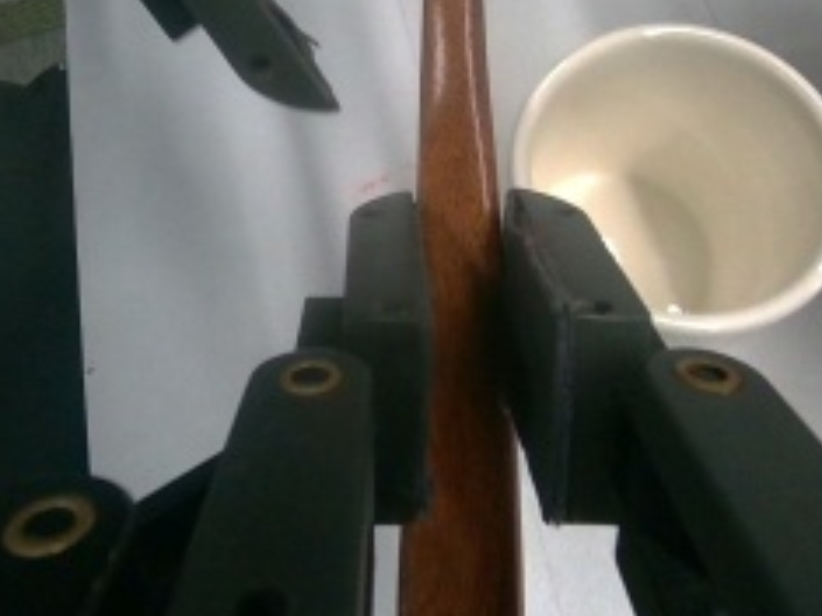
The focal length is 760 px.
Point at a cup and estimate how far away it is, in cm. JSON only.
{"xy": [680, 134], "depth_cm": 17.9}
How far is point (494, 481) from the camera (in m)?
0.088
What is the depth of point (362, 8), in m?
0.240
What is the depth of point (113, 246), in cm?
21.7
